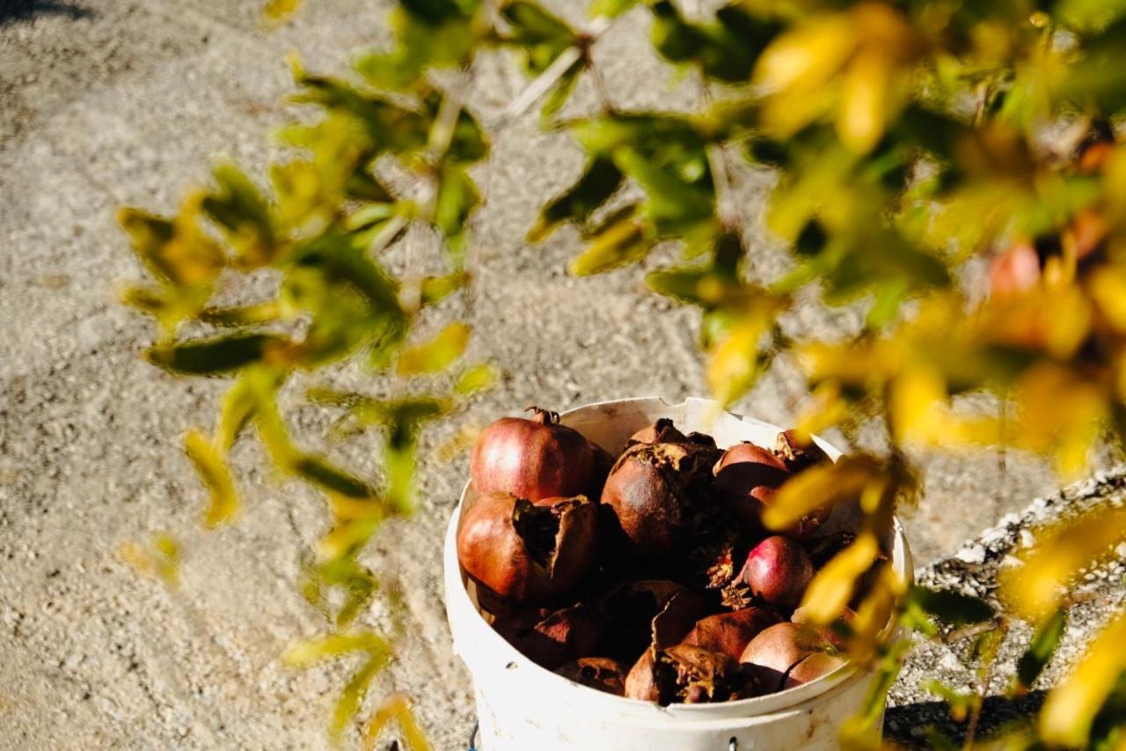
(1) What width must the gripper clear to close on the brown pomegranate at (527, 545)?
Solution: The brown pomegranate at (527, 545): about 0.086m.
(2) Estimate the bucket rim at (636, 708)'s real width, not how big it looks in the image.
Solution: That'd be about 0.262m.
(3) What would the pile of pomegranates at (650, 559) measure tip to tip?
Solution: It comes to about 0.249m.
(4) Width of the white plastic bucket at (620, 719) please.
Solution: I'd say 0.269m.
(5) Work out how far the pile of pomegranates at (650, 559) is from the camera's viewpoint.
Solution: Depth: 1.262m.
